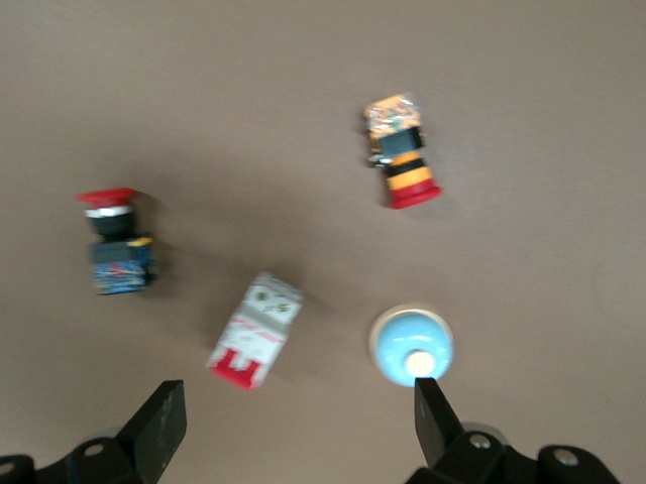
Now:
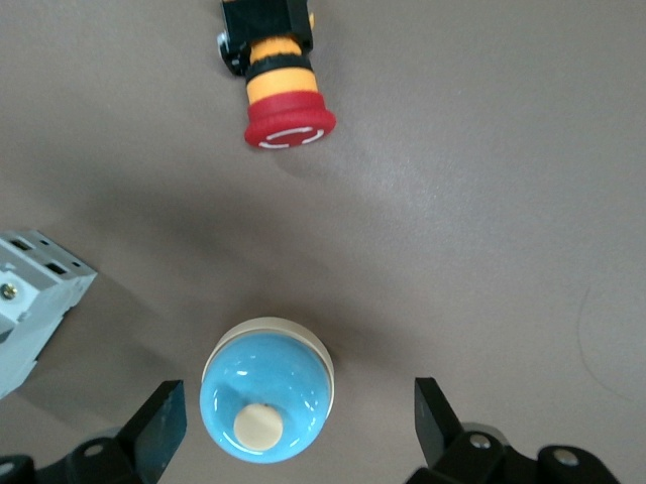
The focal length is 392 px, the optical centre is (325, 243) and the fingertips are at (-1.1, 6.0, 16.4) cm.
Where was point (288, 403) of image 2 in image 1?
[432, 349]
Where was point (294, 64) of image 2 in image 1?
[418, 165]
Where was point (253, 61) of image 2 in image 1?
[393, 166]
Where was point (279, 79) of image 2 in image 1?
[410, 176]
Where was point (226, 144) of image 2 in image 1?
[375, 208]
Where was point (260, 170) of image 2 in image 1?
[397, 221]
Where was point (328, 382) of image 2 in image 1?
[447, 336]
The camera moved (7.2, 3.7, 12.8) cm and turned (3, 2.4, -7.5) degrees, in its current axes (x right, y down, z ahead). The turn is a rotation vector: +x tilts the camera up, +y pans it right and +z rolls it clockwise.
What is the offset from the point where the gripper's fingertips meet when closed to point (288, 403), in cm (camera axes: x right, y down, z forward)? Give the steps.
Match in image 1: (432, 349)
Lens distortion: small
Without the rotation = (432, 349) rotated by (-3, -2.4, 7.5) degrees = (400, 382)
Disparity in x = 400 - 288 = 112 px
Pixels from centre = 400 - 325 = 75 px
Depth = (focal length * move right - pixels from centre * move ahead) / disparity = (392 * 7.2 - 75 * 12.8) / 112 = (2822.4 - 960) / 112 = 1862.4 / 112 = 16.6 cm
Right of the camera = (x - centre x) * depth / focal length = (288 - 325) * 16.6 / 392 = -1.6 cm
Down from the camera = (y - centre y) * depth / focal length = (403 - 243) * 16.6 / 392 = 6.8 cm
From the fingertips = (right, down, depth) - fingertips = (-1.6, 6.8, 16.6) - (-1.1, 6.0, 16.4) = (-0.5, 0.8, 0.2) cm
Between the fingers? yes
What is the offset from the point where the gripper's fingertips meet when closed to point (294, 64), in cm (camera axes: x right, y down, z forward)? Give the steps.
Match in image 1: (418, 165)
Lens distortion: small
Without the rotation = (418, 165) rotated by (-3, -2.4, 7.5) degrees = (408, 198)
Disparity in y = 198 - 64 = 134 px
Pixels from centre = 198 - 243 = -45 px
Depth = (focal length * move down - pixels from centre * move ahead) / disparity = (392 * 3.7 - (-45) * 12.8) / 134 = (1450.4 - (-576)) / 134 = 2026.4 / 134 = 15.1 cm
Right of the camera = (x - centre x) * depth / focal length = (294 - 325) * 15.1 / 392 = -1.2 cm
Down from the camera = (y - centre y) * depth / focal length = (64 - 243) * 15.1 / 392 = -6.9 cm
From the fingertips = (right, down, depth) - fingertips = (-1.2, -6.9, 15.1) - (-1.1, 6.0, 16.4) = (-0.1, -12.9, -1.3) cm
Between the fingers? no
